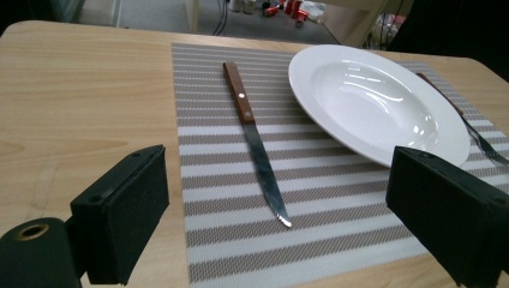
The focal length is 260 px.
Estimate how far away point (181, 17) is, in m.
1.76
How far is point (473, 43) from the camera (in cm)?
117.0
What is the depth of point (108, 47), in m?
0.30
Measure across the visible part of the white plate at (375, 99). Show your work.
Actual size ≈ 20.6 cm
Edges: (289, 64), (468, 153)
Size in pixels = √((468 − 289)² + (153 − 64)²) = 200 px
